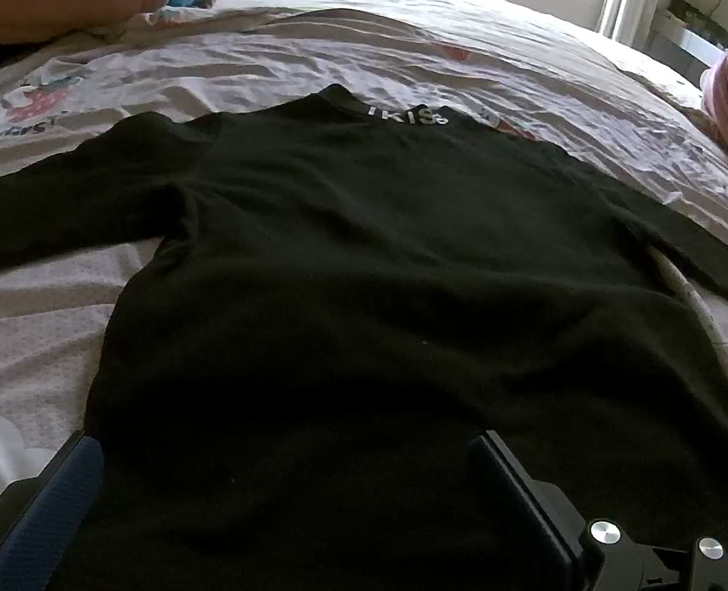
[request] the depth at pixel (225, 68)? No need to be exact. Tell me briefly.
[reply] The range from the camera to pixel (225, 68) is 468mm.
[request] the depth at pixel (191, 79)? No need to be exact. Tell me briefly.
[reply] The range from the camera to pixel (191, 79) is 438mm.
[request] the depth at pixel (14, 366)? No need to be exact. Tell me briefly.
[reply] The range from the camera to pixel (14, 366) is 171mm.
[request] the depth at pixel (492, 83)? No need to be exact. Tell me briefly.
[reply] The range from the camera to pixel (492, 83) is 570mm.
